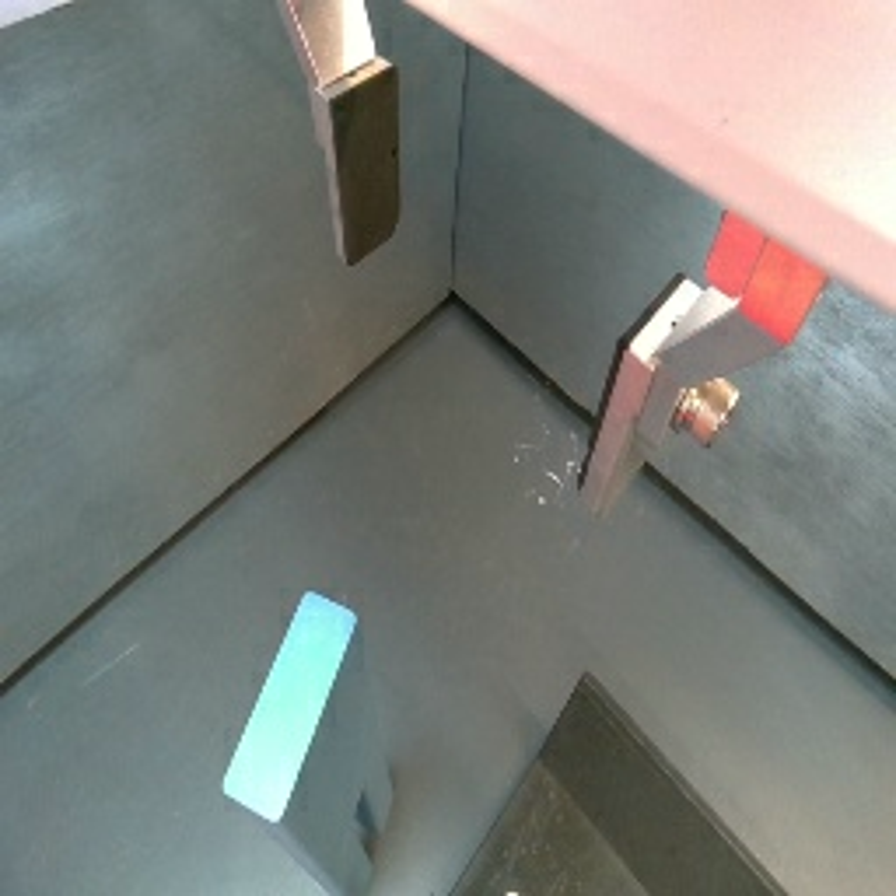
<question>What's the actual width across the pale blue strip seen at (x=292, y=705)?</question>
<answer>Roughly 1.5 cm.</answer>
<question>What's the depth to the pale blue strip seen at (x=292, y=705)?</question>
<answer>Roughly 13.0 cm.</answer>
